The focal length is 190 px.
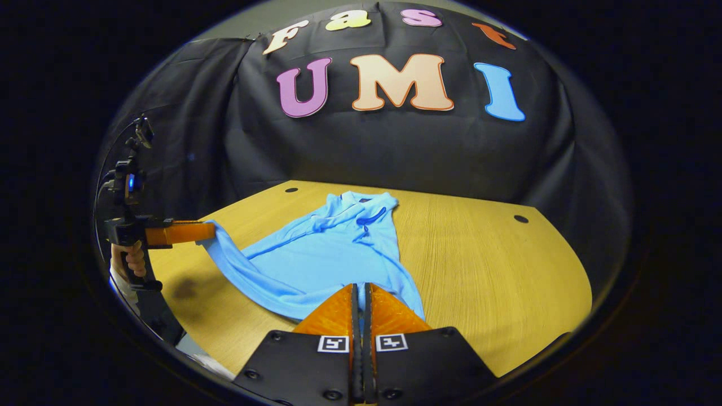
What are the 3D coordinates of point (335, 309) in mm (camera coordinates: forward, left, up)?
(100, 17, -75)

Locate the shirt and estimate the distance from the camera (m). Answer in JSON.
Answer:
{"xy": [322, 254], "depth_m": 0.325}

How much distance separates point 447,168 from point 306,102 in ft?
2.025

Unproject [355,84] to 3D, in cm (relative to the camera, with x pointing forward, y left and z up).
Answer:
(51.9, 2.5, 51.7)

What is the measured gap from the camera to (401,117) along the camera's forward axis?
53.6 cm

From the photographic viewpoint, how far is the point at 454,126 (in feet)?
1.598

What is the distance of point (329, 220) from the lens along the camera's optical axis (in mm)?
418

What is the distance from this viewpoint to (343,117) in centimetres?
59.5

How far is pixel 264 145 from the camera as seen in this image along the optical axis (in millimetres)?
755

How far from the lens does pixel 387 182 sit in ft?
2.215

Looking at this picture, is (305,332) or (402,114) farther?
(402,114)

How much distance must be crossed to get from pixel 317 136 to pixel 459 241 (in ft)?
2.129

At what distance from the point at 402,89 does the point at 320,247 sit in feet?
2.015

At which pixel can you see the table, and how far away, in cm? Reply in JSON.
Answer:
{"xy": [497, 265], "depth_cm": 25.4}

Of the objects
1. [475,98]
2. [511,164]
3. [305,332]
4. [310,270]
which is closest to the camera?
[305,332]

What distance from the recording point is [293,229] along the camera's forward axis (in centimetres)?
39.9

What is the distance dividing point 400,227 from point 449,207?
212 mm

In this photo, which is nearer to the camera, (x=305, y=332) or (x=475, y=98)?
(x=305, y=332)

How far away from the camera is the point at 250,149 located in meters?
0.767
